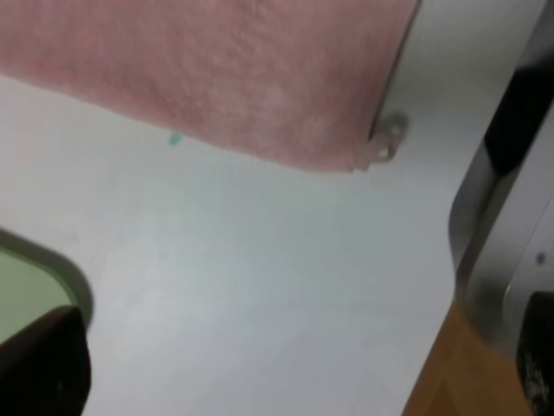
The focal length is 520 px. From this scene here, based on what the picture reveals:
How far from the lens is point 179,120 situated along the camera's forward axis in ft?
0.970

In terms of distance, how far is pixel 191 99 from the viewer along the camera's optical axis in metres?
0.293

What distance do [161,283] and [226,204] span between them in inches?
2.44

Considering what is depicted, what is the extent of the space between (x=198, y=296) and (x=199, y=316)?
1.2 cm

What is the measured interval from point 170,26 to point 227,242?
123 mm

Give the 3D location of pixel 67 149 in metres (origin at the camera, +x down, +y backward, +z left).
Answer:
(-0.032, -0.302, 0.118)

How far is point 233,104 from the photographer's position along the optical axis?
29.3cm

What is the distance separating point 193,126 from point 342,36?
0.095m

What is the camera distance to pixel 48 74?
0.295 metres

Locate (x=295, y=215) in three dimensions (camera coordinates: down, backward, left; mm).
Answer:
(6, -303, -11)

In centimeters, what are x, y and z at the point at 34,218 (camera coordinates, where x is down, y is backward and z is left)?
(0.8, -30.9, 14.1)

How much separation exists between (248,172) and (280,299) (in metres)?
0.077

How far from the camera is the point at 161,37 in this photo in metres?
0.288

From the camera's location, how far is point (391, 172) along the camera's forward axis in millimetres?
297

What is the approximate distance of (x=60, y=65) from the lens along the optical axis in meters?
0.292

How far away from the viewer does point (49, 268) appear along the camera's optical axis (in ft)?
1.020

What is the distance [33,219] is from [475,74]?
26.2cm

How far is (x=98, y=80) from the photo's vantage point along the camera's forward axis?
0.958ft
